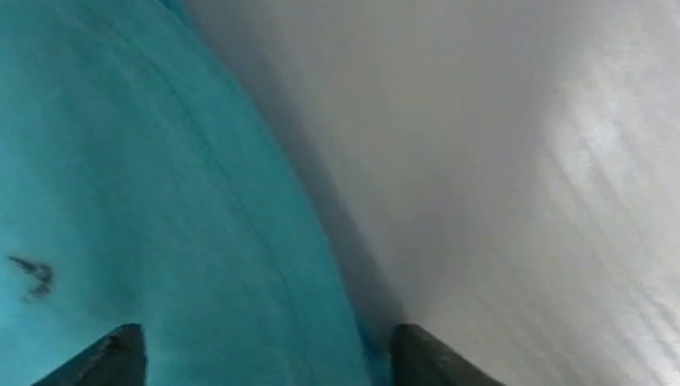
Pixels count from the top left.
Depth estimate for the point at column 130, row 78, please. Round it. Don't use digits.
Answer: thirteen centimetres
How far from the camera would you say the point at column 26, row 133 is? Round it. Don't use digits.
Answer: fourteen centimetres
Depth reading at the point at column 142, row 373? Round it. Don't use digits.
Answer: fourteen centimetres
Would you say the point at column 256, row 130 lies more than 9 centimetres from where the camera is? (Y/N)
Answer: Y
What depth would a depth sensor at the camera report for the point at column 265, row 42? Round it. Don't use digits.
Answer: thirteen centimetres
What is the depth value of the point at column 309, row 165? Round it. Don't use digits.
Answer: fourteen centimetres
